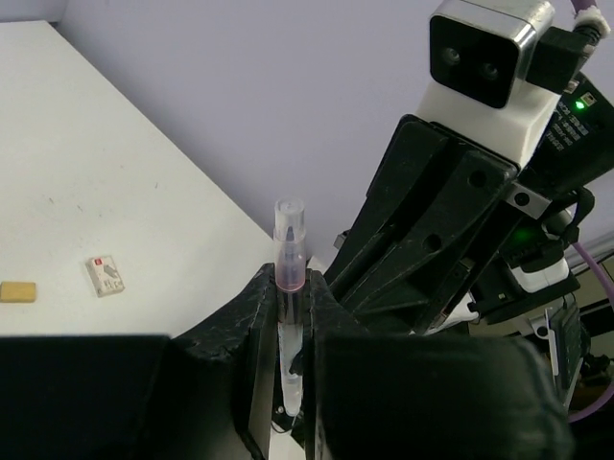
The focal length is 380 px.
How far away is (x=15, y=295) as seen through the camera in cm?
43.2

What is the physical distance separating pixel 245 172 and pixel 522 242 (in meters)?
0.63

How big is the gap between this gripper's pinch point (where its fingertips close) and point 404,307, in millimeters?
70

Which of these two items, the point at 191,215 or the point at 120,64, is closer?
the point at 191,215

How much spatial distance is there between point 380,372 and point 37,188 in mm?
627

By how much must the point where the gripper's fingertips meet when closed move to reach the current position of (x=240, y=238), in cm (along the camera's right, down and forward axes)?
(-12.8, -0.7, 61.0)

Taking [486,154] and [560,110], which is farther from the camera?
[560,110]

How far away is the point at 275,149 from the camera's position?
76.6 cm

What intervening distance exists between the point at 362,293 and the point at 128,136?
0.67 m

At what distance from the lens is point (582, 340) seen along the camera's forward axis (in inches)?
33.79

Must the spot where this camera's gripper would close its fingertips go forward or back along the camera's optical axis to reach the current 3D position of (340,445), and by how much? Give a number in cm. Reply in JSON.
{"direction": "back", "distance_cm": 11.1}

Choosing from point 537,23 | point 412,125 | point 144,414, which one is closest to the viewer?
point 144,414

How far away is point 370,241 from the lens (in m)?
0.18

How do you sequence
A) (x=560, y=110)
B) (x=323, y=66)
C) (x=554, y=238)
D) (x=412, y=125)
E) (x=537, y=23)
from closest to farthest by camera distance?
(x=537, y=23), (x=412, y=125), (x=560, y=110), (x=554, y=238), (x=323, y=66)

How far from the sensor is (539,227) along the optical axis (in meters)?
0.26

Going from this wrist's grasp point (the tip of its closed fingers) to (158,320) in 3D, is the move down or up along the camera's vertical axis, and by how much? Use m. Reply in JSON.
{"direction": "down", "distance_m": 0.110}

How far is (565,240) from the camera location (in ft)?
0.91

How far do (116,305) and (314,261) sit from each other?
1.518ft

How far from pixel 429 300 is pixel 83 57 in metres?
0.82

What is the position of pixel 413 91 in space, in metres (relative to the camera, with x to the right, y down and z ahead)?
(0.183, -0.245, 0.648)

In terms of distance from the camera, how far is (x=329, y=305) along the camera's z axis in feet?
0.34

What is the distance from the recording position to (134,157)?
675 mm

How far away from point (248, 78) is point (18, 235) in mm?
455

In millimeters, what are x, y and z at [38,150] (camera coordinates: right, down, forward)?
(-398, -123, 553)

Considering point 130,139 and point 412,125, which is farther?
point 130,139

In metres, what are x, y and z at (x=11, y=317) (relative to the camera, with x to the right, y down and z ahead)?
(-0.336, 0.096, 0.423)

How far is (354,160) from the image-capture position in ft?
2.43
